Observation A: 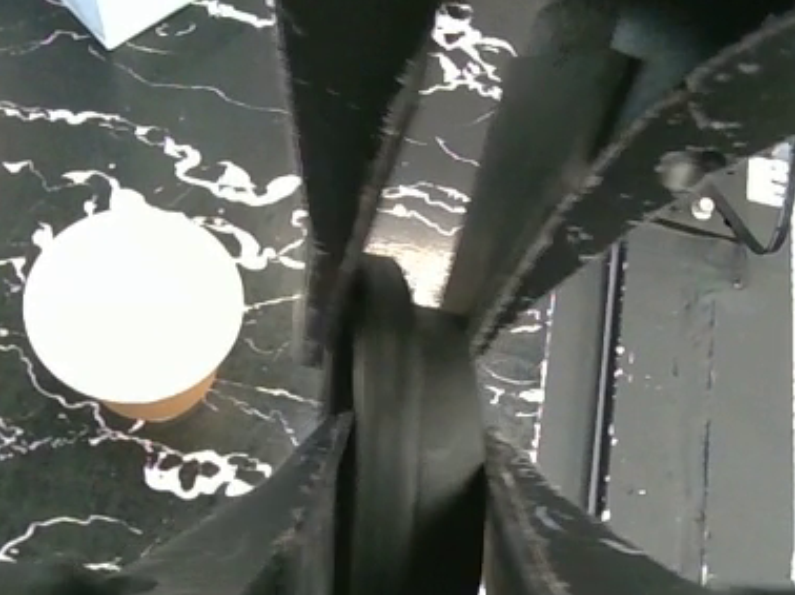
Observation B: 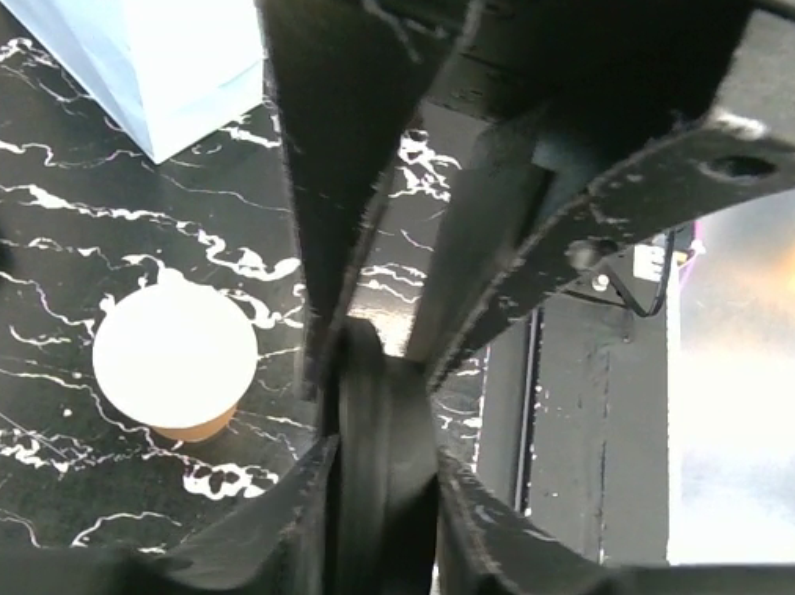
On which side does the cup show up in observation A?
left
